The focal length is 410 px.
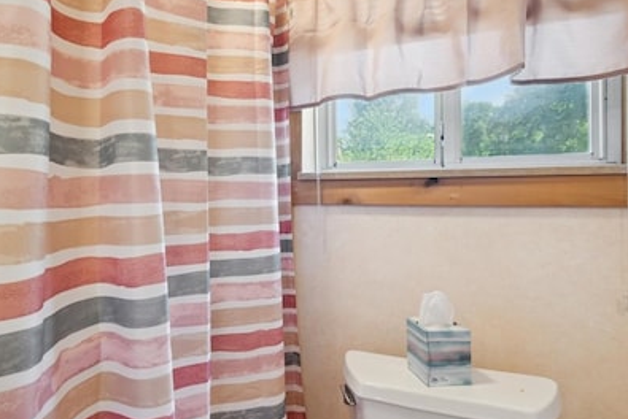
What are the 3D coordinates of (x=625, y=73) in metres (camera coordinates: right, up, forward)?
(0.67, 0.30, 1.02)

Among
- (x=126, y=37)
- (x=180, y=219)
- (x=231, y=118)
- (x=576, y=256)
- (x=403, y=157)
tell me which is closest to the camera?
(x=126, y=37)

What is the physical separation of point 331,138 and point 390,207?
12.9 inches

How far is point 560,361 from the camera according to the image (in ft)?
3.75

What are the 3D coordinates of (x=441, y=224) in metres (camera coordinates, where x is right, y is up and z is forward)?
(0.34, -0.04, 1.21)

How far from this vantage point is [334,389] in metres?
1.31

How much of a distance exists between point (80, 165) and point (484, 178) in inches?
39.0

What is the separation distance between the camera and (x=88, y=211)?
614 millimetres

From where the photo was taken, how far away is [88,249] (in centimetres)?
61

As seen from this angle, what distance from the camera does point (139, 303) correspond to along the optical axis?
2.03 feet

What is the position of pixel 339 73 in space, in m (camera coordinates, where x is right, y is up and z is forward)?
(0.06, 0.39, 1.19)

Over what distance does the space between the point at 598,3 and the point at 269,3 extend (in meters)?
0.76

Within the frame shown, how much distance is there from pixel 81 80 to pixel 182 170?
0.81 feet

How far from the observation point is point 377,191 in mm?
1248

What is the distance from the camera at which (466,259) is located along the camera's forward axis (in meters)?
1.20

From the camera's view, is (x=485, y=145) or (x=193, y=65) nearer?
(x=193, y=65)

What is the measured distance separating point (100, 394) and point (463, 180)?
3.30 ft

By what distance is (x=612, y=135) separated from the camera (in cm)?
118

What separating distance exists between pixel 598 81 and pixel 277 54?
2.82ft

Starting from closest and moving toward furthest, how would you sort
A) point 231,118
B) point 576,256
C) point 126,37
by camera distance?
point 126,37, point 231,118, point 576,256

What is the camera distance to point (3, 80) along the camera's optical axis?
426mm

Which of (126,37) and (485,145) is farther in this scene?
(485,145)
